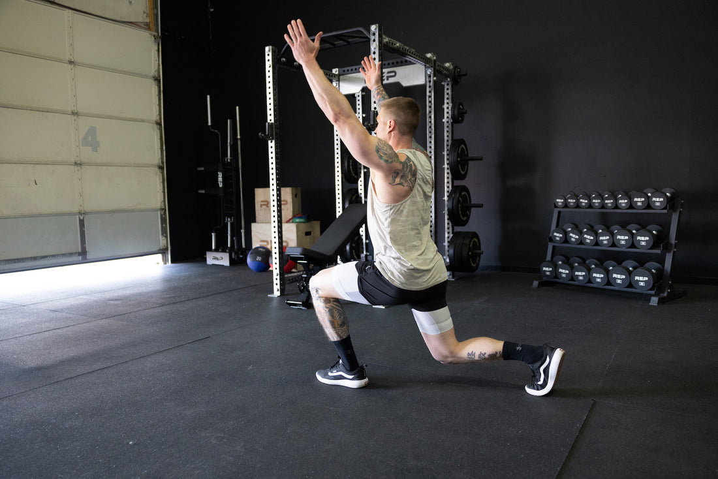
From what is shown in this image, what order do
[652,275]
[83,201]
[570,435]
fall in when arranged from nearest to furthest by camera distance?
1. [570,435]
2. [652,275]
3. [83,201]

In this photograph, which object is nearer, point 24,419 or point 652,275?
point 24,419

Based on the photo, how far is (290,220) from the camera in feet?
19.9

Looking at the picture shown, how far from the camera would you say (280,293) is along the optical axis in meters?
4.32

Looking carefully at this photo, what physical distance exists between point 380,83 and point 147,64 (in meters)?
5.02

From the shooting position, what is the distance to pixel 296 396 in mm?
2219

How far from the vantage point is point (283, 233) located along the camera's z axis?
6039 mm

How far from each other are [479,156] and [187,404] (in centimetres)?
359

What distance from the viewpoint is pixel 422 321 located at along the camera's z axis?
213 cm

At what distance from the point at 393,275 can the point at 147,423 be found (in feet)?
3.63

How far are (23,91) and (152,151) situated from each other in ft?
5.06

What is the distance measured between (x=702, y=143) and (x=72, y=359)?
4.97 m

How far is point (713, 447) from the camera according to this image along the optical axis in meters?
1.71

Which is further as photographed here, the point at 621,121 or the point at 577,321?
the point at 621,121

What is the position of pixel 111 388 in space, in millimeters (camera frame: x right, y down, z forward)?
(-1134, 683, 2350)

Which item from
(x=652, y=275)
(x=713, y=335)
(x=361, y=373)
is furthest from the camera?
(x=652, y=275)

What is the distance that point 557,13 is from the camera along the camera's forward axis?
4941 millimetres

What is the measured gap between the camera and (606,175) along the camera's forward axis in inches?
190

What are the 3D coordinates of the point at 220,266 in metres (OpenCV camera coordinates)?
(-1.68, 0.33, 6.22)

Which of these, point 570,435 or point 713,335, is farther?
point 713,335

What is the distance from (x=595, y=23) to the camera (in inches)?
188

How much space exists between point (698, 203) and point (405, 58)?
9.36 feet

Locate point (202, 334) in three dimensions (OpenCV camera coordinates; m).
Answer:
(-0.98, 0.60, 3.23)
